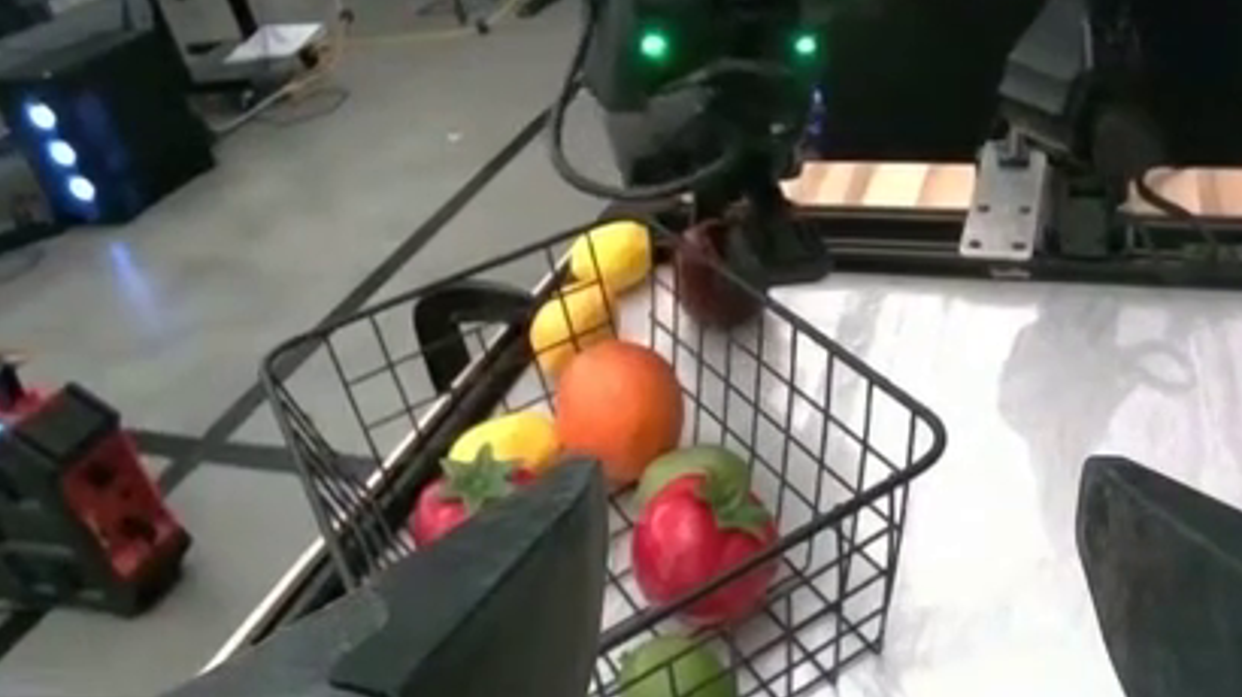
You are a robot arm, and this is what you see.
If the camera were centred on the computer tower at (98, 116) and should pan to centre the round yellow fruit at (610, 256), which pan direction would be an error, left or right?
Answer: Left
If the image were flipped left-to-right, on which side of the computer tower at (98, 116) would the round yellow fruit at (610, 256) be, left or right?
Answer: Left
